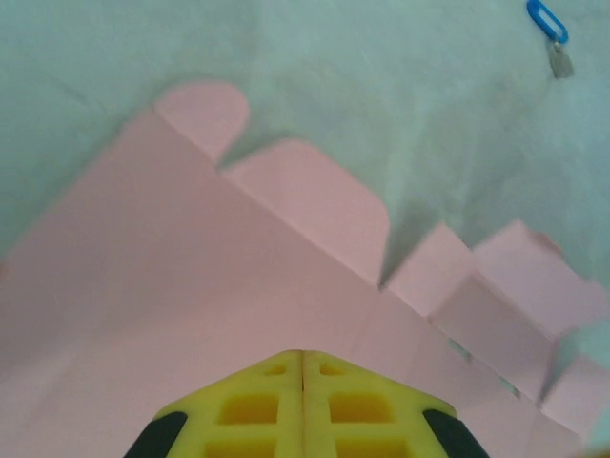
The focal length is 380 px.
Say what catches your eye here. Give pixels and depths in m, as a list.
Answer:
- pink card (192, 239): 0.162 m

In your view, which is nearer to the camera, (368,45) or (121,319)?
(121,319)

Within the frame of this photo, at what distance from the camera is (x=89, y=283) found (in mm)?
143

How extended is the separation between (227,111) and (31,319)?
118 millimetres

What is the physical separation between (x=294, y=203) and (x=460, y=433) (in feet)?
0.458

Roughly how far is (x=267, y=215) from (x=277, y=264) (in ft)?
0.079

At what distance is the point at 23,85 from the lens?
144 mm

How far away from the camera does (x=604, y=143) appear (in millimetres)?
326

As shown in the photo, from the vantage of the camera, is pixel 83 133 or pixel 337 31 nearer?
pixel 83 133

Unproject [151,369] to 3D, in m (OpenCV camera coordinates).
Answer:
(-0.059, 0.055, 0.147)

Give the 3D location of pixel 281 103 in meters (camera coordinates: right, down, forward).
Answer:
(-0.009, -0.065, 0.193)

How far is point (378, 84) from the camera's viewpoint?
0.224m

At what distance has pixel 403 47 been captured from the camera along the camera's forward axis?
23.8cm

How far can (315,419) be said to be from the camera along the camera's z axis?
61mm

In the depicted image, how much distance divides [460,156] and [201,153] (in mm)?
168

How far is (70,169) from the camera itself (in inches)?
5.77

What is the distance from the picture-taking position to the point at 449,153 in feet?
0.787

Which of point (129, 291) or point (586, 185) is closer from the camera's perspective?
point (129, 291)
